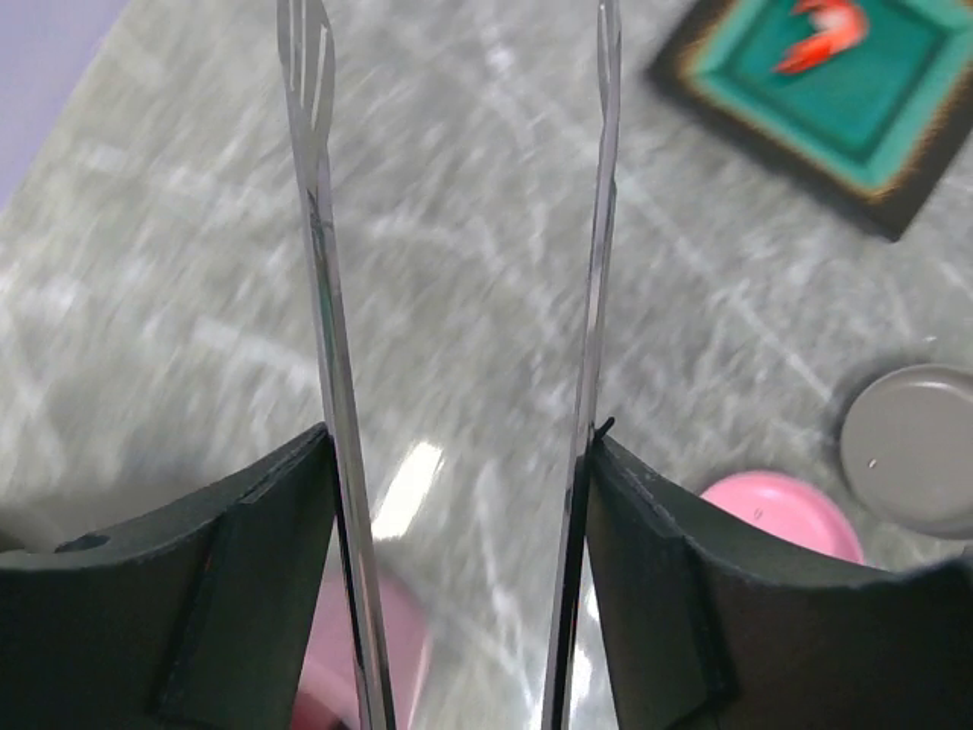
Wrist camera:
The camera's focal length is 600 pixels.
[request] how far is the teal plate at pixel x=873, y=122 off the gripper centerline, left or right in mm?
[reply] About 275 millimetres to the right, I think.
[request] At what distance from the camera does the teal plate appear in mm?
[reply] I'd say 413 millimetres.
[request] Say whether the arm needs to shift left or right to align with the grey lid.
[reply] Right, judging by the image.
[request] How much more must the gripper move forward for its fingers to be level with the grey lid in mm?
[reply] Close to 140 millimetres.
